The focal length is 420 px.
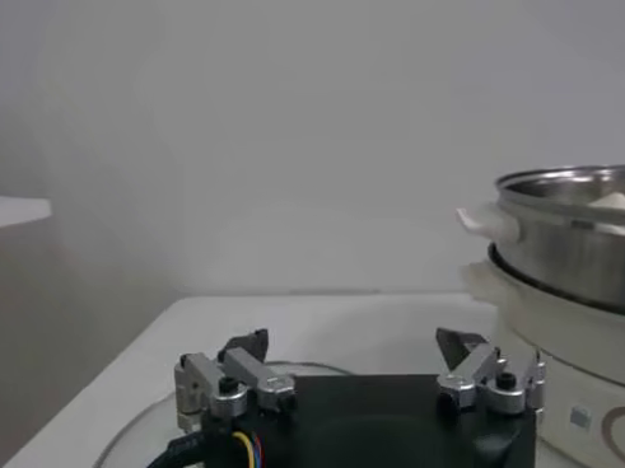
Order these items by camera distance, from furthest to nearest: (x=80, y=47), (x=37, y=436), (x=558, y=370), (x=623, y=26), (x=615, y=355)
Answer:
(x=80, y=47) > (x=623, y=26) > (x=37, y=436) > (x=558, y=370) > (x=615, y=355)

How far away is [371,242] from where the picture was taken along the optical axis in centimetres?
69.6

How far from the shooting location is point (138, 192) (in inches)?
28.75

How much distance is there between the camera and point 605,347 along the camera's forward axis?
0.287 meters

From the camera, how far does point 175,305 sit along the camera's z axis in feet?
2.339

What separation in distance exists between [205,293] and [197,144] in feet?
0.861

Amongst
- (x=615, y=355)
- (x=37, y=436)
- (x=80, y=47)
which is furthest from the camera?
(x=80, y=47)

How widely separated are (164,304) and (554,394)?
65.4 centimetres

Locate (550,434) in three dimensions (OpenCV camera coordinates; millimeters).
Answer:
(199, 168, 336)

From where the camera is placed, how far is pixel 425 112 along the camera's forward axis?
63.0 cm

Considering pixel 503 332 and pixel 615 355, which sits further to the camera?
pixel 503 332

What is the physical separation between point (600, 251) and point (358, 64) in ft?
1.503

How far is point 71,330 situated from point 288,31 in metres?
0.681

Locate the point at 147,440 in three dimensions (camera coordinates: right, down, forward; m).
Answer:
(-0.158, 0.197, 0.402)

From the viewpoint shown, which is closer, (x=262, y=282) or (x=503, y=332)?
(x=503, y=332)

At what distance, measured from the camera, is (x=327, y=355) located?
0.531 metres

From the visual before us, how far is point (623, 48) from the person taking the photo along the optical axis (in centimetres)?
56.9

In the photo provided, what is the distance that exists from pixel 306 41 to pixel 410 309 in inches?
17.22

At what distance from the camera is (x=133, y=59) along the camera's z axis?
2.205ft

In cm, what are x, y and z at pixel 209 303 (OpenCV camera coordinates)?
(-17.2, 11.6, 70.8)

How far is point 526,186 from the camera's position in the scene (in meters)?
0.445

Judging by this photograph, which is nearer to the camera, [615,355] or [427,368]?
[615,355]

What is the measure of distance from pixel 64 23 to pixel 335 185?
0.495 metres
